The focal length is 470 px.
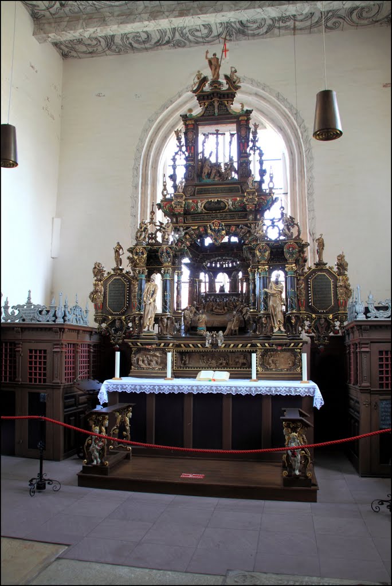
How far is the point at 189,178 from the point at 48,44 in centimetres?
731

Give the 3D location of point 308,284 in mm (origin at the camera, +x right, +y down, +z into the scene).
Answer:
(2031, -160, 8477)

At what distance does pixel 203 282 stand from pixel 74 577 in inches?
248

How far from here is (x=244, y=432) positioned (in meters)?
7.39

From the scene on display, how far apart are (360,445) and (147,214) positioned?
8.40m

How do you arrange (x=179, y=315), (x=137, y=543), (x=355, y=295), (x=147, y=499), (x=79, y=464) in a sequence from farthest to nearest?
1. (x=355, y=295)
2. (x=179, y=315)
3. (x=79, y=464)
4. (x=147, y=499)
5. (x=137, y=543)

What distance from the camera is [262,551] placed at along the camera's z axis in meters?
4.17

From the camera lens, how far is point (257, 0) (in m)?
11.8

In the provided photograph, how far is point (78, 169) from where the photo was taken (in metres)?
13.4

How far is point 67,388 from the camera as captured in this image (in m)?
8.30

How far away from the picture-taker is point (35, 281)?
1219 centimetres

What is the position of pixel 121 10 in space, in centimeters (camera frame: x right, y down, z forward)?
(-195, -737, 1225)

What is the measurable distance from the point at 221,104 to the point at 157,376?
211 inches

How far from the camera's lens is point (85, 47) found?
534 inches

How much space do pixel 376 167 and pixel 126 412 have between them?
29.2 ft

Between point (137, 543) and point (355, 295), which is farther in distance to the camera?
point (355, 295)

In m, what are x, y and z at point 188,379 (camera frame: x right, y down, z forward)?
(-0.12, 1.50, 8.12)

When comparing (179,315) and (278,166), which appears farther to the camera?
(278,166)

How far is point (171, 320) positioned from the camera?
870 cm

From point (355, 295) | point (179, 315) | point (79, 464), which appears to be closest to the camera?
point (79, 464)

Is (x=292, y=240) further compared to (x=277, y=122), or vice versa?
(x=277, y=122)

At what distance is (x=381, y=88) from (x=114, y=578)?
12643 mm

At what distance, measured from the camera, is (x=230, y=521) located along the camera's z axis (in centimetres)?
499
